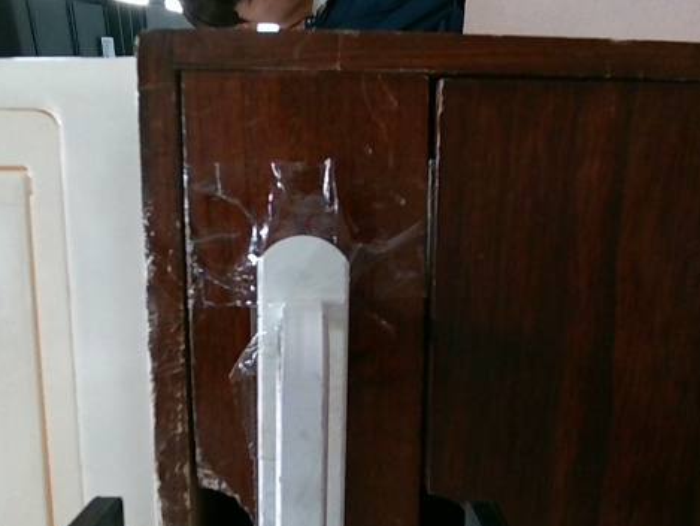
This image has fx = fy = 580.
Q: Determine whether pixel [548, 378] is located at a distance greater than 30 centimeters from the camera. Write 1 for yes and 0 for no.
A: 0
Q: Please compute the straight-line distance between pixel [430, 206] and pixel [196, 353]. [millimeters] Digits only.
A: 93
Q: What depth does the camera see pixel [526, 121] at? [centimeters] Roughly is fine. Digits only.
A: 19
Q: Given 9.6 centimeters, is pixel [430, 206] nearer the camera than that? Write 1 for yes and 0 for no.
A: 0
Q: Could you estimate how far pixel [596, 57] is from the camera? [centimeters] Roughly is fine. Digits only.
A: 19
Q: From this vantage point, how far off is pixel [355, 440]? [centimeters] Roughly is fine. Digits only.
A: 20
